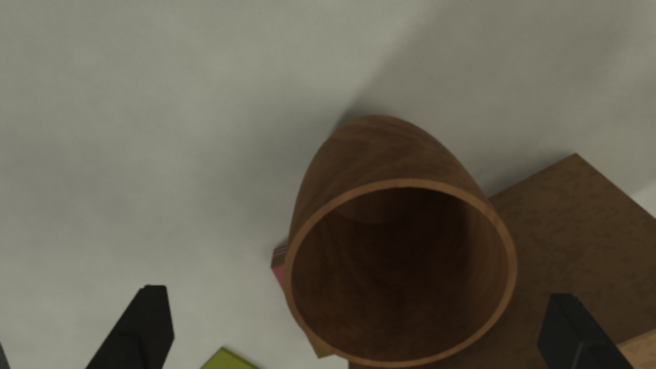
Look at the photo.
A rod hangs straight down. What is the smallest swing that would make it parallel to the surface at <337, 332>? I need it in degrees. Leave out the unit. 0
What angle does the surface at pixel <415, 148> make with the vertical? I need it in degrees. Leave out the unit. 2
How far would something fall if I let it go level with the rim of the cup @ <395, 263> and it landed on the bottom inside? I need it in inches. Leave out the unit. 3
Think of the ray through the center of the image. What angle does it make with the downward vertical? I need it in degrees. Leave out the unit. 26
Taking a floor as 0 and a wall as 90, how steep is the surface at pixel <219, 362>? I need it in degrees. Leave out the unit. 0
